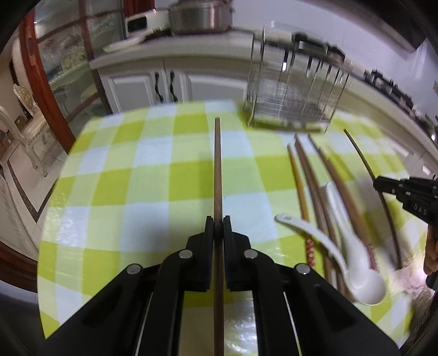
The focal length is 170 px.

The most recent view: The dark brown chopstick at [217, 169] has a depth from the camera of 16 cm.
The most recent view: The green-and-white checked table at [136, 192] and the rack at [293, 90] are 26 cm apart.
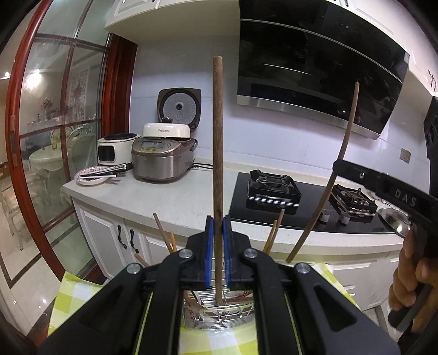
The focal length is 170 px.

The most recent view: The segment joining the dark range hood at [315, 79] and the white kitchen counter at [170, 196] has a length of 82 cm.
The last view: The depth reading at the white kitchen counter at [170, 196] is 61 cm.
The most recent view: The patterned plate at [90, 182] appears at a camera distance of 58 cm.
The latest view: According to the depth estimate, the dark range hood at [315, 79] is 58 cm from the camera.
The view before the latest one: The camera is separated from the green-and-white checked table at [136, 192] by 19 cm.
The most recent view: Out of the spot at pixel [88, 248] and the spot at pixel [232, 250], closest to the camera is the spot at pixel [232, 250].
